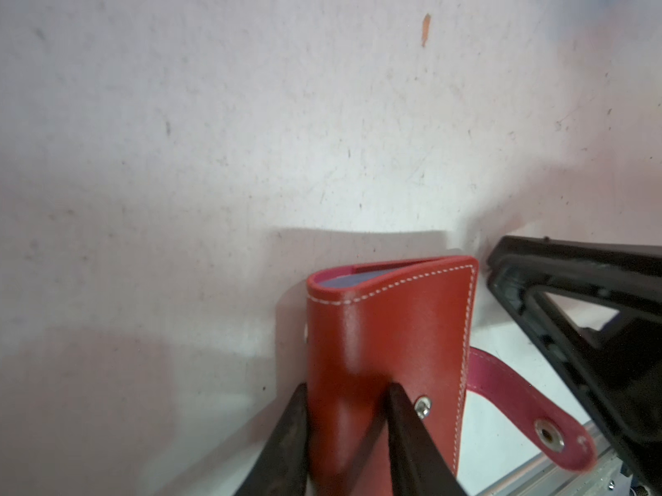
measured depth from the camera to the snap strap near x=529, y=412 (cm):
10.4
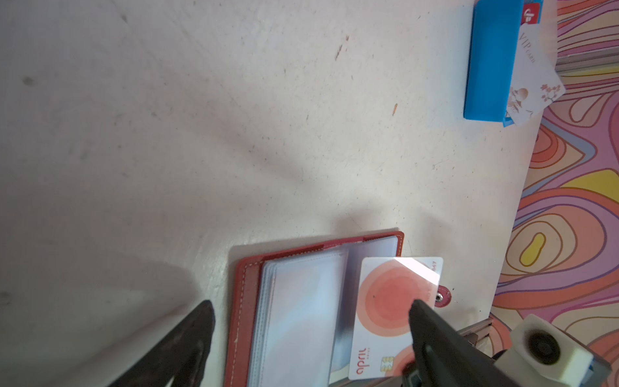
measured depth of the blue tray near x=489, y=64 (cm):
22.5
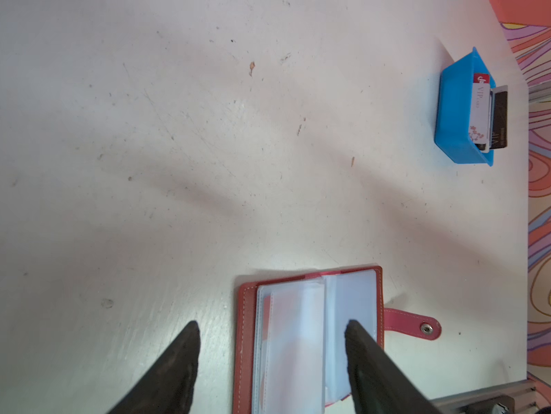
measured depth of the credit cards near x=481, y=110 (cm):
30.5
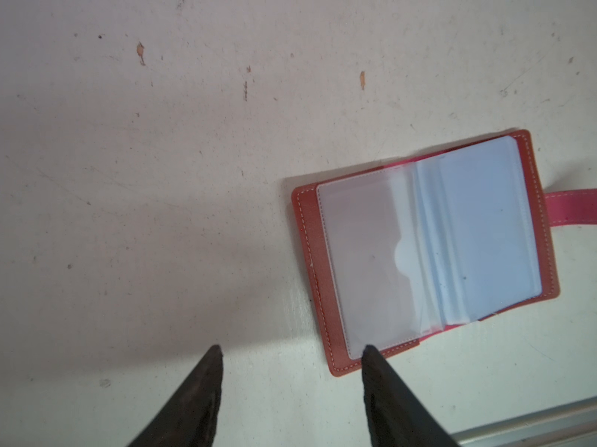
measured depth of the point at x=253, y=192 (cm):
13.9
